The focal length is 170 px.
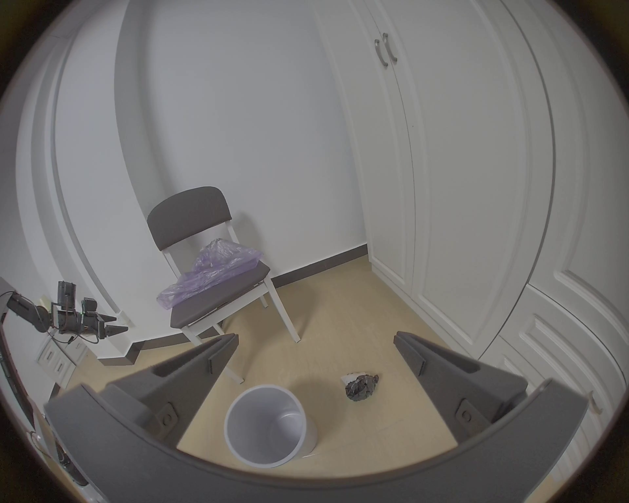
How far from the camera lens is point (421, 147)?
15.71 inches

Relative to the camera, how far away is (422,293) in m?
0.633

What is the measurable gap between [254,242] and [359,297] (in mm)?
726

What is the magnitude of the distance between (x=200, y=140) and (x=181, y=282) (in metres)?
0.773

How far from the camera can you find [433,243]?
1.645ft

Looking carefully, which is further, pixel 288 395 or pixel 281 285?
pixel 281 285

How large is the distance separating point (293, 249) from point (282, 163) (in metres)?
0.545

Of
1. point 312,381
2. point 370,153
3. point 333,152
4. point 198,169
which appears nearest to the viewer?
point 312,381

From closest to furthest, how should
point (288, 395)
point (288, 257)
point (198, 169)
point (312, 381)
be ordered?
point (288, 395), point (312, 381), point (198, 169), point (288, 257)

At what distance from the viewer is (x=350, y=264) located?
1.256 metres

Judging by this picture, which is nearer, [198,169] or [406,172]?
[406,172]

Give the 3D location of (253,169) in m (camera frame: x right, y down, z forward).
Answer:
(-0.345, -0.468, 0.881)

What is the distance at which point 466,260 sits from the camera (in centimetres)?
38.3

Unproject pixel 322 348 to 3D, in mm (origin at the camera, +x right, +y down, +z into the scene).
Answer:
(38, 444, 713)

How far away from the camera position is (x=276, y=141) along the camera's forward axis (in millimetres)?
850

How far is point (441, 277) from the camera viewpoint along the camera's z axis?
50.5cm

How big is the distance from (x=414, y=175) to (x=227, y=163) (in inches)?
36.36

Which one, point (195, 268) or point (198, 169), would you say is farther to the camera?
point (198, 169)

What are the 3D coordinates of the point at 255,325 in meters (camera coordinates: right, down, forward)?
(-0.353, 0.435, 0.934)

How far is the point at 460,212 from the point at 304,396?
81.2 cm

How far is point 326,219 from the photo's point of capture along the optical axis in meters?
1.115

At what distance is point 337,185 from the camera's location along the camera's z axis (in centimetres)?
104.5

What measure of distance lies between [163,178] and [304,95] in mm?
956
